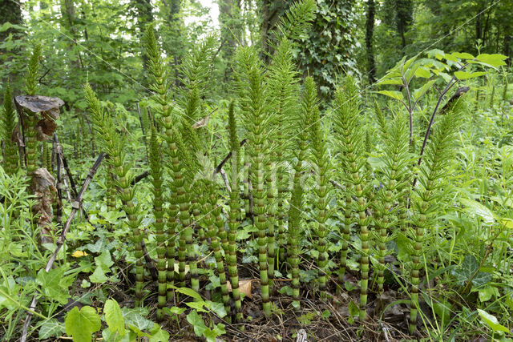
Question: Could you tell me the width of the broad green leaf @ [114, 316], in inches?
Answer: ~1.4 in

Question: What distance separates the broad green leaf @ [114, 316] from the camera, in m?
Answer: ~0.757 m

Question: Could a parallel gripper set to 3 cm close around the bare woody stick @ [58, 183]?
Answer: Yes

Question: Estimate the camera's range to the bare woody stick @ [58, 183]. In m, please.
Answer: ~1.077 m

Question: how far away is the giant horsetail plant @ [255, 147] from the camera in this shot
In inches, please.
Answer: ~32.5 in

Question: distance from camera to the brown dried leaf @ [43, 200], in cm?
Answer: ~98.8 cm

